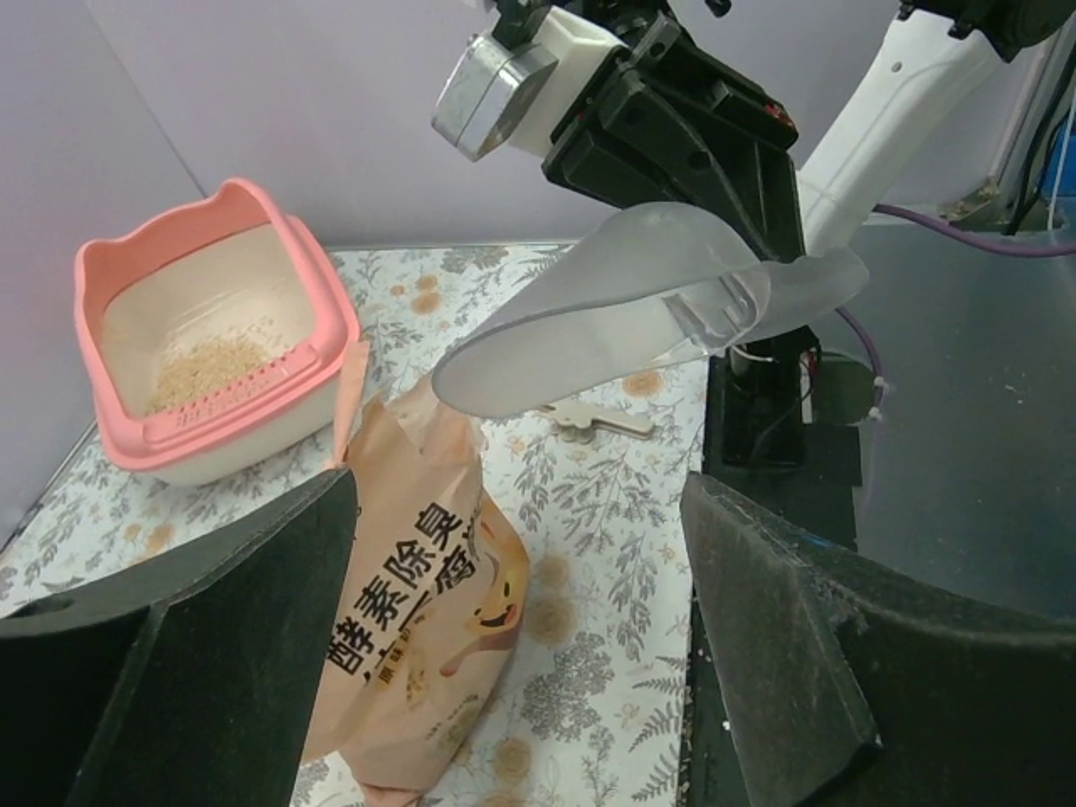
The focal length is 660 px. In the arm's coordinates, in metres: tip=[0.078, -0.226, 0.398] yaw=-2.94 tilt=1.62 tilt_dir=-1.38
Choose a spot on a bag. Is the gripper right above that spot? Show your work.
Bag: pixel (434, 587)
Spot straight below the gripper: below the image
Offset right in the image ≈ -0.088 m
Offset up in the image ≈ 0.088 m
Image right, in the arm's axes = (cos(yaw), sin(yaw)) = (cos(-2.94), sin(-2.94)) = (-0.980, -0.200)
Image up, in the arm's axes = (-sin(yaw), cos(yaw)) = (0.200, -0.980)
Move = offset right × image right + offset up × image up = -0.088 × (-0.980, -0.200) + 0.088 × (0.200, -0.980) = (0.104, -0.069) m
Goal = tip + move = (0.078, -0.226) + (0.104, -0.069) = (0.182, -0.295) m
Distance to move = √(0.104² + (-0.069)²) = 0.125 m
Lined up (within 0.02 m)? 0.125 ≥ 0.02, so no
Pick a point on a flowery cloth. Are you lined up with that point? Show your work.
Flowery cloth: pixel (577, 730)
Spot straight below the gripper: below the image
Offset right in the image ≈ -0.030 m
Offset up in the image ≈ 0.060 m
Image right, in the arm's axes = (cos(yaw), sin(yaw)) = (cos(-2.94), sin(-2.94)) = (-0.980, -0.200)
Image up, in the arm's axes = (-sin(yaw), cos(yaw)) = (0.200, -0.980)
Move = offset right × image right + offset up × image up = -0.030 × (-0.980, -0.200) + 0.060 × (0.200, -0.980) = (0.041, -0.053) m
Goal = tip + move = (0.078, -0.226) + (0.041, -0.053) = (0.119, -0.279) m
Distance to move = √(0.041² + (-0.053)²) = 0.067 m
Lined up (within 0.02 m)? 0.067 ≥ 0.02, so no
